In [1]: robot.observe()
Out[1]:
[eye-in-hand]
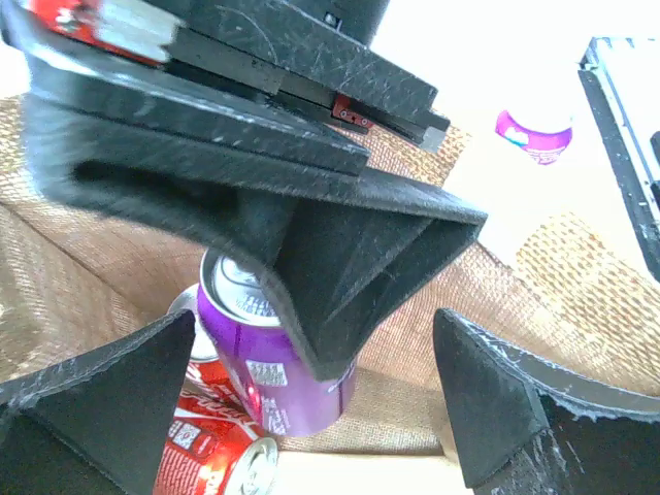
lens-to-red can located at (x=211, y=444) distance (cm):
23.1
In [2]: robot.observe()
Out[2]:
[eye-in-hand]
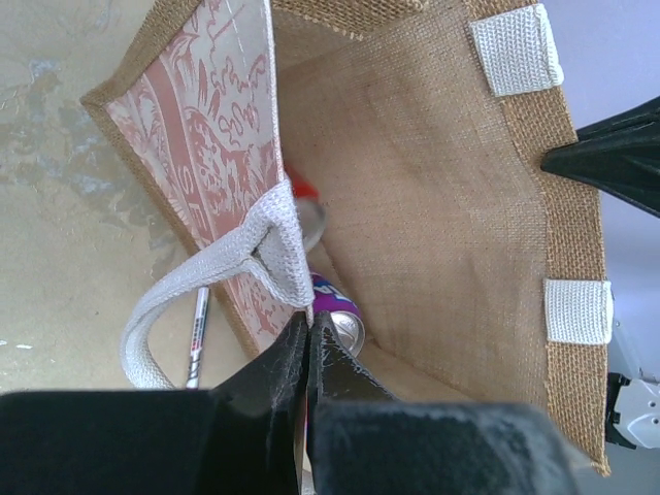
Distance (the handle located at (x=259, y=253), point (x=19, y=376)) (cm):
29.4
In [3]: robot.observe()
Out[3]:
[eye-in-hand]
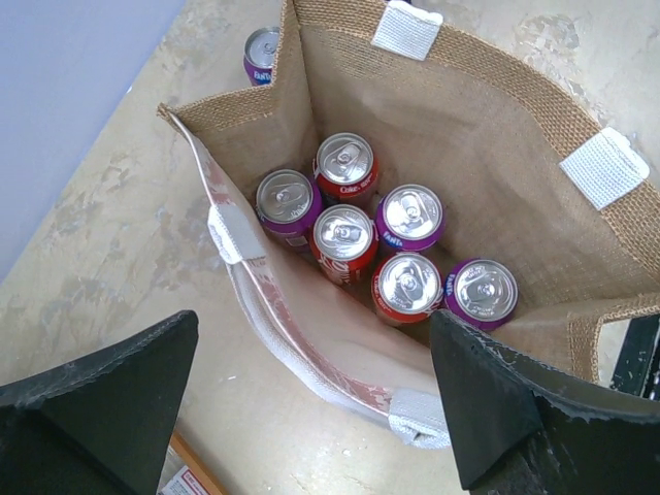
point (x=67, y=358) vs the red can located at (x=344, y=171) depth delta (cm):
9.3
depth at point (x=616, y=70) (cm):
51.5
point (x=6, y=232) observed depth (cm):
48.6
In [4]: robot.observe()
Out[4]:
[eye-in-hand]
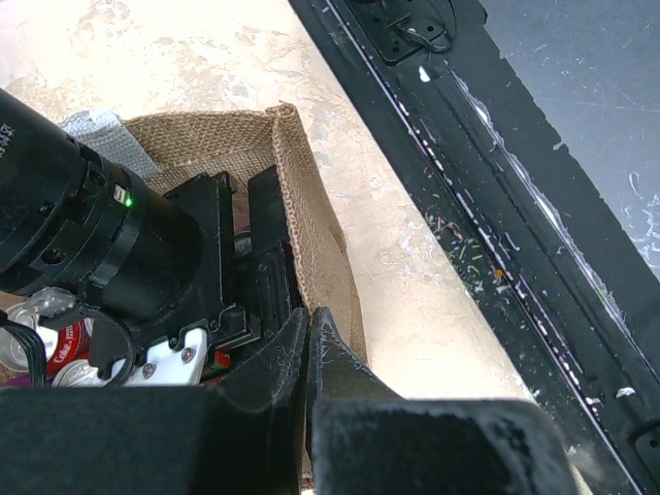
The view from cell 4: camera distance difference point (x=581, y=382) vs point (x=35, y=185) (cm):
24.5
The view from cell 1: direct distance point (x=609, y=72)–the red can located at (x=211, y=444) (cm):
63.9
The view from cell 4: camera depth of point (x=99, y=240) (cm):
13.4
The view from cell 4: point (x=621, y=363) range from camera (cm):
35.6
